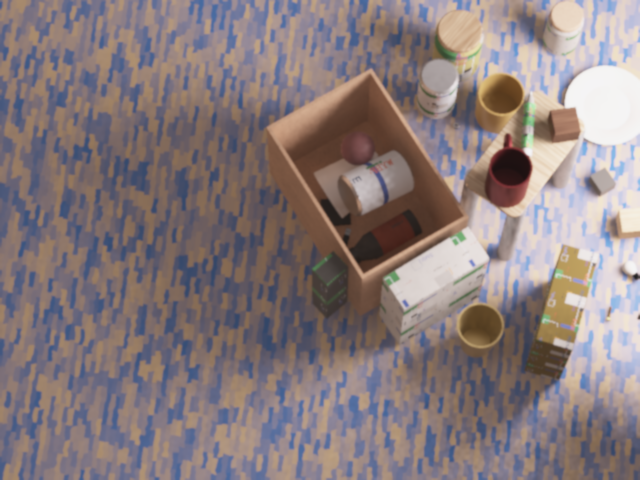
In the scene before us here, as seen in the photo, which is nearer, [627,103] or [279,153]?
[279,153]

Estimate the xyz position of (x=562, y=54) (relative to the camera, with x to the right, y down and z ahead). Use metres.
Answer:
(0.424, -0.325, 3.681)

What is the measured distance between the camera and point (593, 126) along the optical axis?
143.57 inches

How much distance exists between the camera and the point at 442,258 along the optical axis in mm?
3348

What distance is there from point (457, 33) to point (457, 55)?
0.037m

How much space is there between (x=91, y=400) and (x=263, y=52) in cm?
68.7

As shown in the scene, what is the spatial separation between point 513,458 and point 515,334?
212 millimetres

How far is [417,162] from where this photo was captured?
3.474m

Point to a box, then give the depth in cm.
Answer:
[561,312], 333.9 cm

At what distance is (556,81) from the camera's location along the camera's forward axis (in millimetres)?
3678

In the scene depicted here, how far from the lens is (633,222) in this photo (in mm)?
3556

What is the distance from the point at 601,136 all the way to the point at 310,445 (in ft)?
2.423

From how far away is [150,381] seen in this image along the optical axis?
3.515 meters

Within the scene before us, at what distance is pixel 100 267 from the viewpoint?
3.576 meters

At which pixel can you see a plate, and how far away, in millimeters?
(607, 104), 3661 millimeters

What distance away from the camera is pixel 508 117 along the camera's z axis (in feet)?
11.735

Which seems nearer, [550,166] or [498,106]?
[550,166]

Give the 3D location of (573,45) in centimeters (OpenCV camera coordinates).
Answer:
(44.1, -33.8, 365.8)
